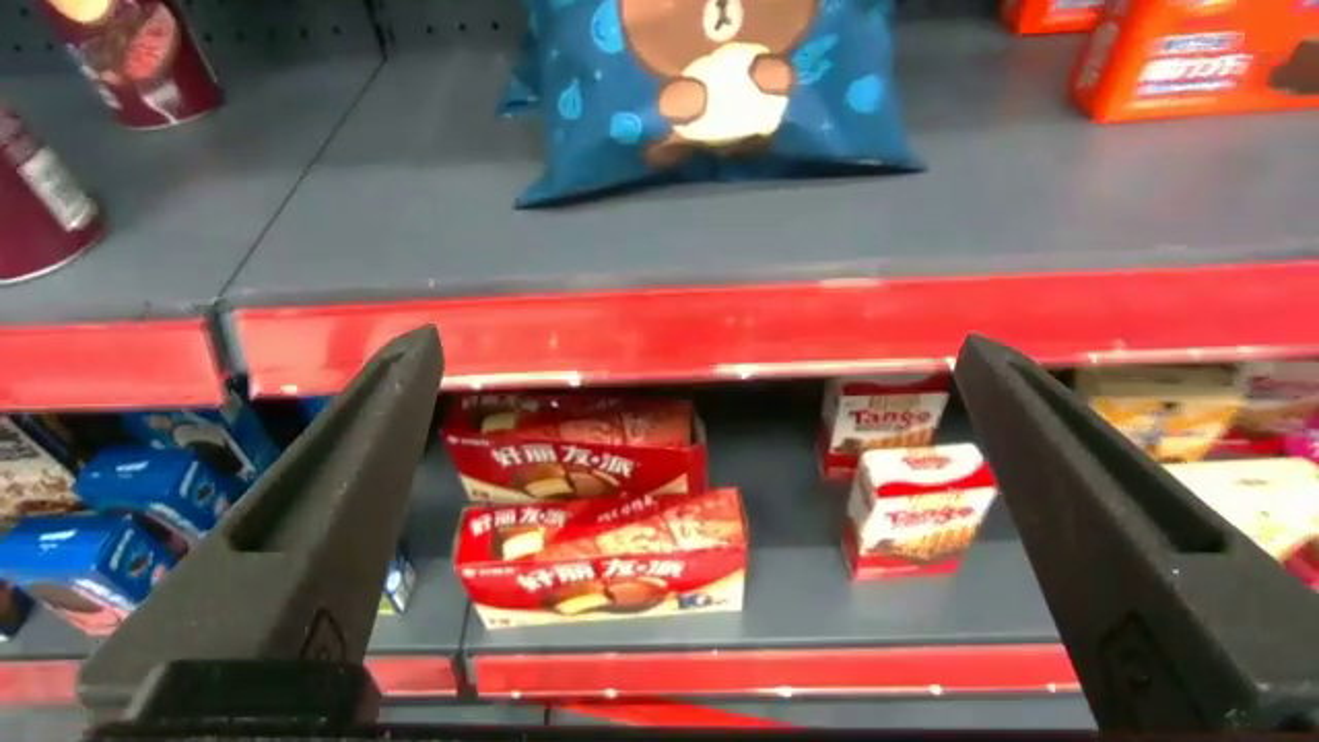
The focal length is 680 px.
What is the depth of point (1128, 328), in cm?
29.7
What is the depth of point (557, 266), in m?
0.31
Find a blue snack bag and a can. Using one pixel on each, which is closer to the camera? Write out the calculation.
Blue snack bag: pixel (703, 89), depth ≈ 29.7 cm
Can: pixel (130, 42), depth ≈ 40.6 cm
Compare the depths: 29.7 < 40.6
Closer: blue snack bag
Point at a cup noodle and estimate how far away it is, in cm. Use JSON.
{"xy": [922, 487], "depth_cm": 53.7}
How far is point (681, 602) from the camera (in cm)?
59.9
